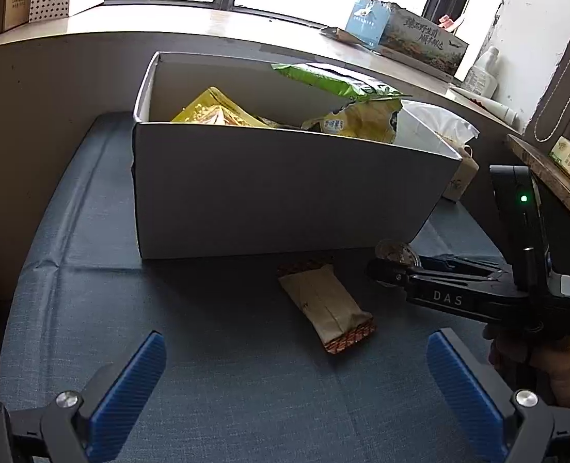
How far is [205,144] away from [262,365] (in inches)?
5.92

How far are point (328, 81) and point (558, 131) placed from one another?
2.453 ft

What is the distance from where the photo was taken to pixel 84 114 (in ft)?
1.32

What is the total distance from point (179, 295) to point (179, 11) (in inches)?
27.70

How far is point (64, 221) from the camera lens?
245mm

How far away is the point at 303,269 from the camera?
267 millimetres

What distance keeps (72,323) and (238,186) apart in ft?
0.52

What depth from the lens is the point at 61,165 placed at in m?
0.44

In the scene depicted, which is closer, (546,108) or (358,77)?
(358,77)

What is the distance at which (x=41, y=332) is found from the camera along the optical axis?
167 mm

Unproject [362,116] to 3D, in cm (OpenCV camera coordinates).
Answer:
(7.5, -11.3, 29.1)

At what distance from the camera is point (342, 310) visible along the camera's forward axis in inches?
9.18

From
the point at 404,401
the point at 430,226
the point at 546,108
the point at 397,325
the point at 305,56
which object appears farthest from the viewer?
the point at 546,108

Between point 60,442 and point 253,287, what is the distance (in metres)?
0.21

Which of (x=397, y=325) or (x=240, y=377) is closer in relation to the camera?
(x=240, y=377)

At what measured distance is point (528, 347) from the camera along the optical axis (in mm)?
158

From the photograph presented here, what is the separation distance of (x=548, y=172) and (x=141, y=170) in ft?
2.41

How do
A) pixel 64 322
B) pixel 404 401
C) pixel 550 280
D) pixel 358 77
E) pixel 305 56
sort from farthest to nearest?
pixel 305 56 → pixel 358 77 → pixel 404 401 → pixel 64 322 → pixel 550 280

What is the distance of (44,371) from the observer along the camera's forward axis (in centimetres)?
15.0

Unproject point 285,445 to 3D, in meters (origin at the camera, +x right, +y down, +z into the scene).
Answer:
(-0.001, 0.132, 0.165)

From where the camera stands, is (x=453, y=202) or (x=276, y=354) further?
(x=453, y=202)

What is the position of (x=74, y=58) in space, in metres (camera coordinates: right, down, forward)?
(-0.309, -0.253, 0.337)

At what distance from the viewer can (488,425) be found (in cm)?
5.9
